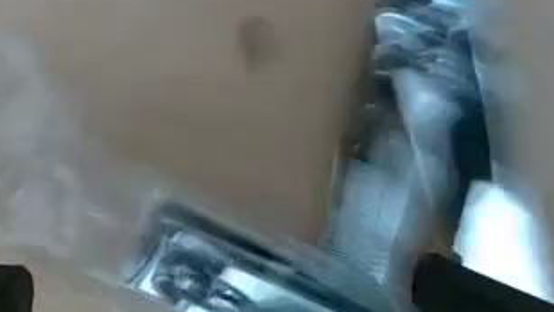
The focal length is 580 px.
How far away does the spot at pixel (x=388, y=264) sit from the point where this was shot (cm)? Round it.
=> 11 centimetres
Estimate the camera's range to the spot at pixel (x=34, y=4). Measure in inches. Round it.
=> 4 inches
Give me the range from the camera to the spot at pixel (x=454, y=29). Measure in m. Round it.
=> 0.10 metres
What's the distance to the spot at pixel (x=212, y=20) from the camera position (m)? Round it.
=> 0.10 metres
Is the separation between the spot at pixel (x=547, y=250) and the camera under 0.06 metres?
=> no
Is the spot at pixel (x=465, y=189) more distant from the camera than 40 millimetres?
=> yes
